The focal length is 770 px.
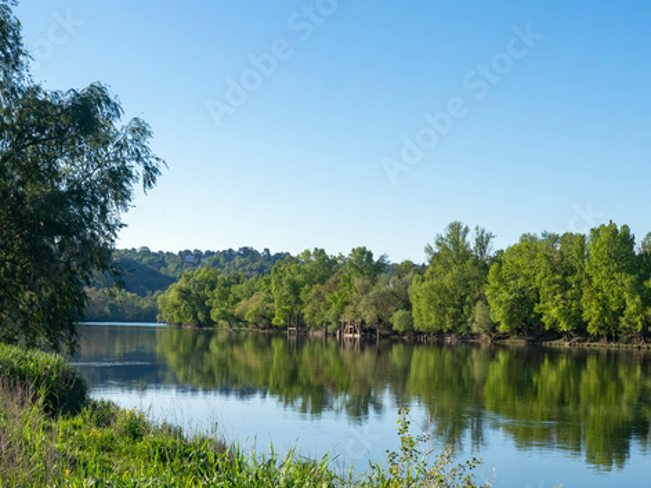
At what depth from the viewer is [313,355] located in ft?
202

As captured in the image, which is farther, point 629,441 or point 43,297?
point 43,297

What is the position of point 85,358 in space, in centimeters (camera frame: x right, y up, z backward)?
(-1577, -768, -5122)

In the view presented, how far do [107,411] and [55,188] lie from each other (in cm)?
1071

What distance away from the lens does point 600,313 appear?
252 ft

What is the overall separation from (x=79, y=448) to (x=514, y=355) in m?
55.3

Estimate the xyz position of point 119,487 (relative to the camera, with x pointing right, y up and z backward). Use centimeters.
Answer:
(-188, -224, -700)

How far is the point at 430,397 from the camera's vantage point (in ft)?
98.2

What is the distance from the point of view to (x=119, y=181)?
26.2m

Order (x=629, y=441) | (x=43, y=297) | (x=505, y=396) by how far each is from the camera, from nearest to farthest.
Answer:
(x=629, y=441)
(x=43, y=297)
(x=505, y=396)

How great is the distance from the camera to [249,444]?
17164 millimetres

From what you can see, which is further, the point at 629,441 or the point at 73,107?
the point at 73,107

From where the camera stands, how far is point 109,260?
26085mm

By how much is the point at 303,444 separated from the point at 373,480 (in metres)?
10.8

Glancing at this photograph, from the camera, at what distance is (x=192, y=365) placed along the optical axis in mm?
48322

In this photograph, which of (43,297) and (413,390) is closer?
(43,297)

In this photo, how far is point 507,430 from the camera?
2100cm

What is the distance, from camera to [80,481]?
725 cm

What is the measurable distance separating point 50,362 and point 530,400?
18.2 meters

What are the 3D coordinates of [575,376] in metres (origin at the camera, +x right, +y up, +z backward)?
(13.40, -7.12, -40.13)

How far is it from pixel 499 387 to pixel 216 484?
2807 centimetres

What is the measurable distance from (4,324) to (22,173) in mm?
4822

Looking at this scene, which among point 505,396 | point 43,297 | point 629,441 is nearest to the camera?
point 629,441
